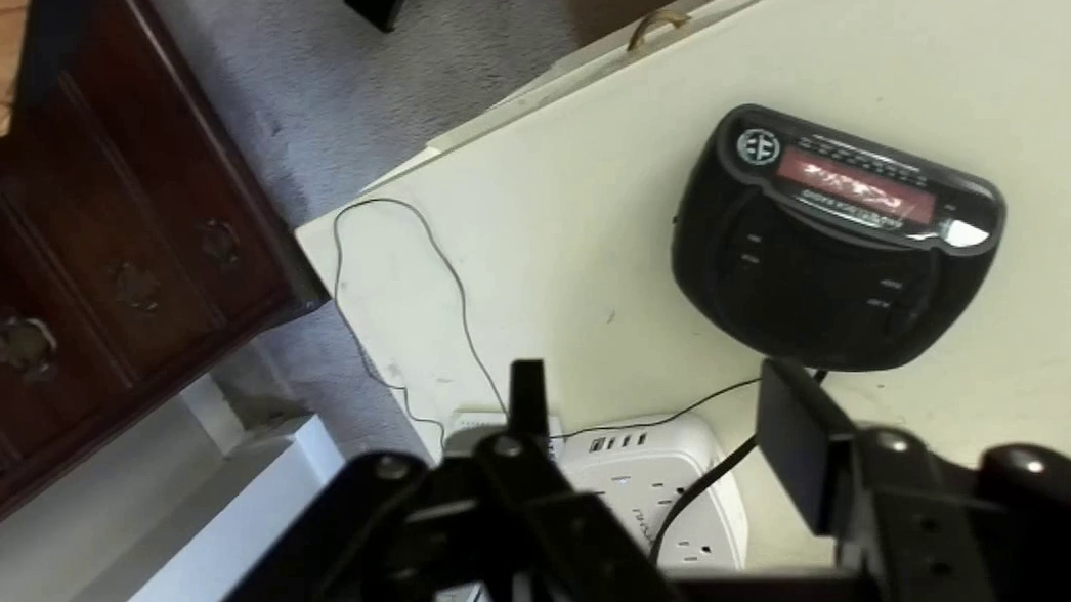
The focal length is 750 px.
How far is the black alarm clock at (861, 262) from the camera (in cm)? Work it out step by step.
Actual size ≈ 13.4 cm
Edge pixels: (682, 202), (971, 299)
Size in pixels = sqrt((971 - 682)^2 + (299 - 202)^2) = 305 px
Depth = focal length * actual size / size in pixels = 750 * 13.4 / 305 = 33.0 cm
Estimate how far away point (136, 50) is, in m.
1.10
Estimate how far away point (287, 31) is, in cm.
115.1
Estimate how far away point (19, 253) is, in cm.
89.2
